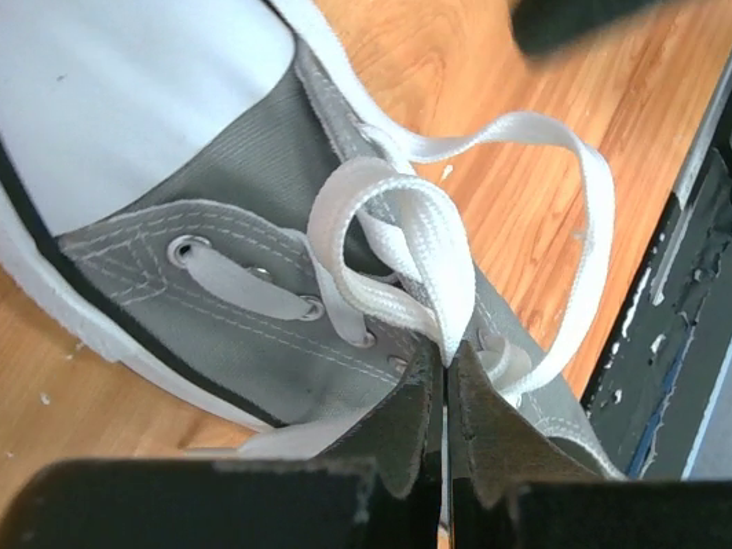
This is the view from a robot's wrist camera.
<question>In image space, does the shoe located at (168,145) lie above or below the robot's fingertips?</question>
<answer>Above</answer>
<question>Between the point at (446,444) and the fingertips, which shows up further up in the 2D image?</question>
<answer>The fingertips</answer>
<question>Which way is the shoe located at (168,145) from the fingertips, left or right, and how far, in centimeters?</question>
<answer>Left 5.8 cm</answer>
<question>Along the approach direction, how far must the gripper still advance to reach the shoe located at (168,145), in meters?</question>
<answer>0.019 m</answer>
